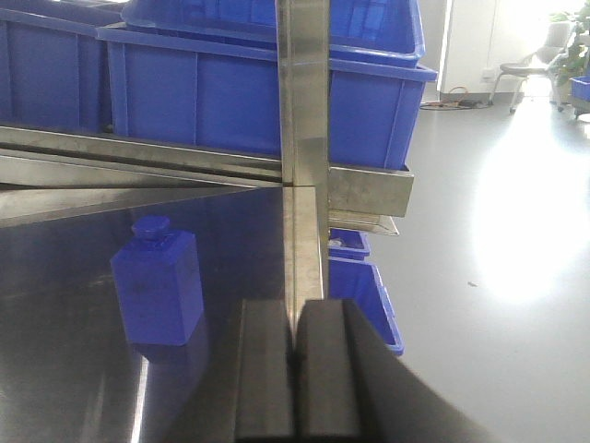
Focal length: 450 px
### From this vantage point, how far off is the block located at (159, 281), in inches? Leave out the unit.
11.9

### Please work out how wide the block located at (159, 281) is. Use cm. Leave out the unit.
5.8

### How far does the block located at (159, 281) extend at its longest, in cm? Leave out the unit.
9.2

